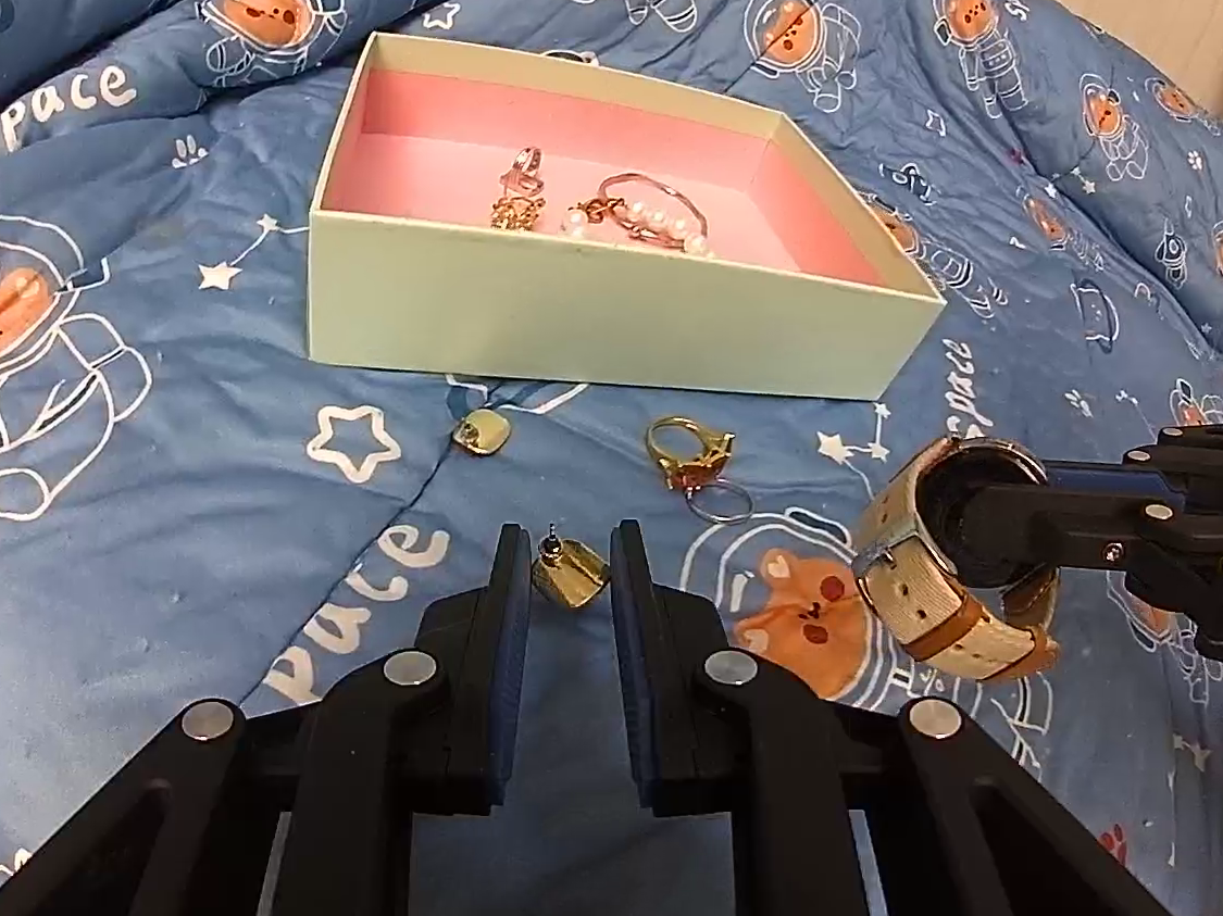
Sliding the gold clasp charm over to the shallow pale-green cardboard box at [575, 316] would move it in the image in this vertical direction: up.
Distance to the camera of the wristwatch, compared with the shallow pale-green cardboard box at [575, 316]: closer.
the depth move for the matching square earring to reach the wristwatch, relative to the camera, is closer
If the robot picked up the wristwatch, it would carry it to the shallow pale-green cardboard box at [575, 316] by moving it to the left in the frame.
